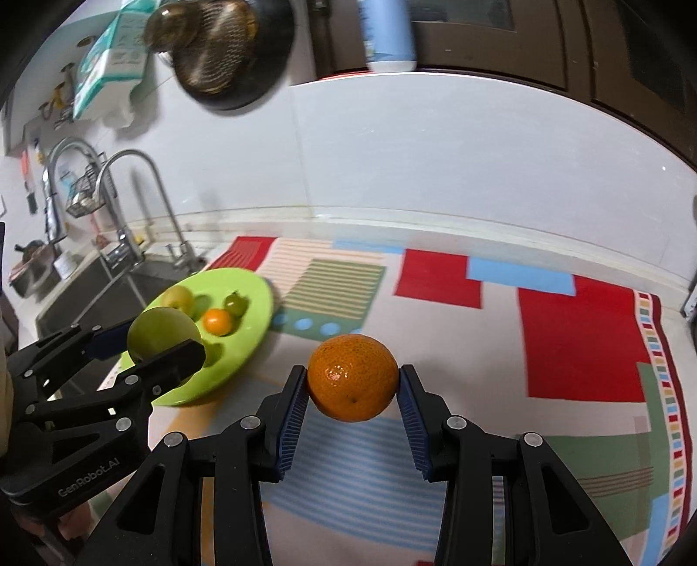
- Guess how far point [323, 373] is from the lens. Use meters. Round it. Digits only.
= 0.11
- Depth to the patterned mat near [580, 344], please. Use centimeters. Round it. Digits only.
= 22
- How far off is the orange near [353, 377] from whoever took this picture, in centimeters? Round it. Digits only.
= 10
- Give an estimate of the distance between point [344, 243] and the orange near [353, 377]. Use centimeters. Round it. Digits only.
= 30
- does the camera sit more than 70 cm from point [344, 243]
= No
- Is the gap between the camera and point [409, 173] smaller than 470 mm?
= Yes
